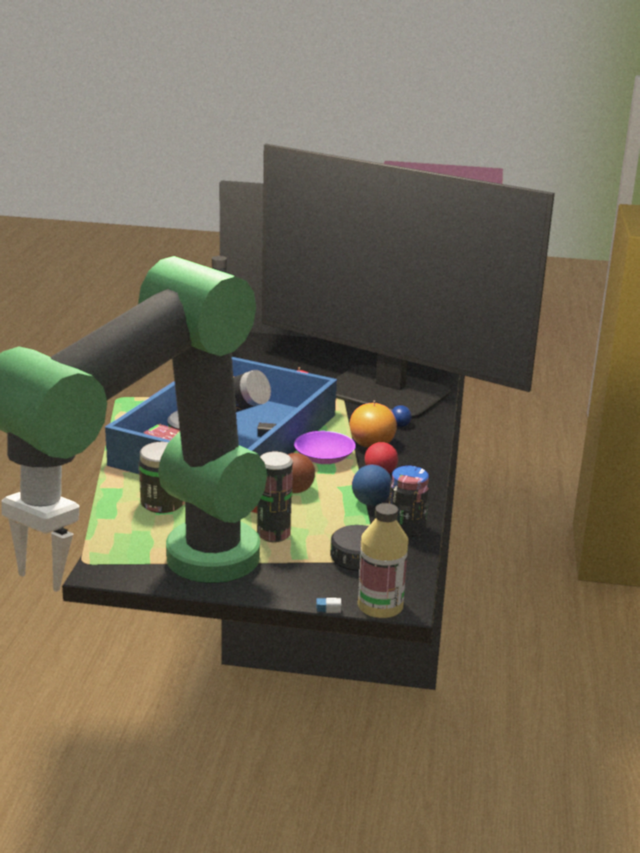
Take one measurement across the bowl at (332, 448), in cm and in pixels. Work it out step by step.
Real size ≈ 10.2 cm
Endpoints: (296, 448), (353, 448)
Size in pixels = 353 - 296 = 57 px
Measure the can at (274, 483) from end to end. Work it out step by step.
Real size ≈ 13.9 cm
Endpoints: (273, 542), (275, 452)
Size in pixels = √((275 - 273)² + (542 - 452)²) = 90 px
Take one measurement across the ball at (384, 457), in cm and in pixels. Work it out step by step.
Real size ≈ 5.5 cm
Endpoints: (366, 450), (397, 462)
Size in pixels = √((397 - 366)² + (462 - 450)²) = 33 px
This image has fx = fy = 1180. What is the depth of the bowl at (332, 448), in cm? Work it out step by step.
Distance from the camera = focal length × real size / size in pixels = 1180 × 10.2 / 57 = 211.2 cm
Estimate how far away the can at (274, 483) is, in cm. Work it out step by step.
Distance from the camera = focal length × real size / size in pixels = 1180 × 13.9 / 90 = 182.2 cm
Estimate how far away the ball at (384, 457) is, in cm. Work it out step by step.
Distance from the camera = focal length × real size / size in pixels = 1180 × 5.5 / 33 = 196.7 cm
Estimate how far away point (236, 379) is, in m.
2.05
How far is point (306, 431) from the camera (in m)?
2.12
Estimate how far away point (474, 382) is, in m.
4.76
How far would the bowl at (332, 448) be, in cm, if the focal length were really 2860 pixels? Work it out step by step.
Distance from the camera = focal length × real size / size in pixels = 2860 × 10.2 / 57 = 511.8 cm
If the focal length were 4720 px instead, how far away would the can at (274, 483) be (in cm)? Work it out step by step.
Distance from the camera = focal length × real size / size in pixels = 4720 × 13.9 / 90 = 729.0 cm
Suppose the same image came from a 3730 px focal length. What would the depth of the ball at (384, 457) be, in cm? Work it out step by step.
Distance from the camera = focal length × real size / size in pixels = 3730 × 5.5 / 33 = 621.7 cm
